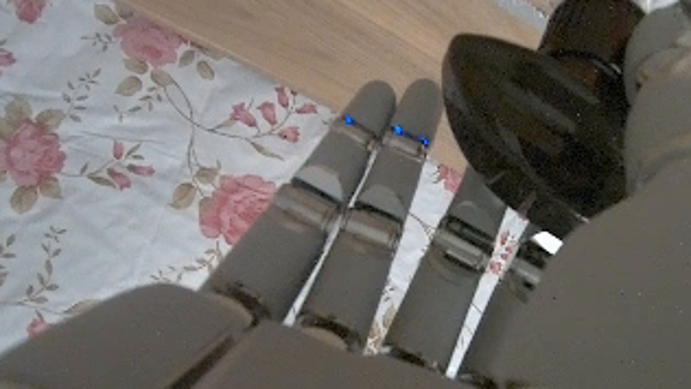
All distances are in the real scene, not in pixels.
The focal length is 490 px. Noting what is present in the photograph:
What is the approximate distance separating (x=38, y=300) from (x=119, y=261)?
0.230 feet

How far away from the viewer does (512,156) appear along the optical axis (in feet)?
0.34

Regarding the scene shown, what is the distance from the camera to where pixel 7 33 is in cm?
57.2

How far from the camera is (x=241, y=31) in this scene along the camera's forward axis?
21.37 inches

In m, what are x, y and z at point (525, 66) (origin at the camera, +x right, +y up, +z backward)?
(0.042, 0.027, -0.109)

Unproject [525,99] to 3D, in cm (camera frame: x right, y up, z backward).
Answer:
(4.1, 2.0, -10.6)

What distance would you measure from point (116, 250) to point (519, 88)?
1.656 ft

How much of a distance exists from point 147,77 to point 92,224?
156 mm

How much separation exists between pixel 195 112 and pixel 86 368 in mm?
549

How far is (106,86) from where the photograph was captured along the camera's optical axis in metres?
0.58

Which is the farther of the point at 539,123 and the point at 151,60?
the point at 151,60

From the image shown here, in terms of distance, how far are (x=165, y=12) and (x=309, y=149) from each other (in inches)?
7.41

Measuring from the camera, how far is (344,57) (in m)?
0.51

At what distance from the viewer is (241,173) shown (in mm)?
581

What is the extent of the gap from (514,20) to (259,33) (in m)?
0.26

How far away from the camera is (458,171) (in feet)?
2.06

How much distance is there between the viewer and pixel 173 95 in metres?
0.59

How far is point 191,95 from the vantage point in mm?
594

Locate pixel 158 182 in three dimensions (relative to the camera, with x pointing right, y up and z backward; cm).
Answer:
(-18.6, 0.8, -56.1)
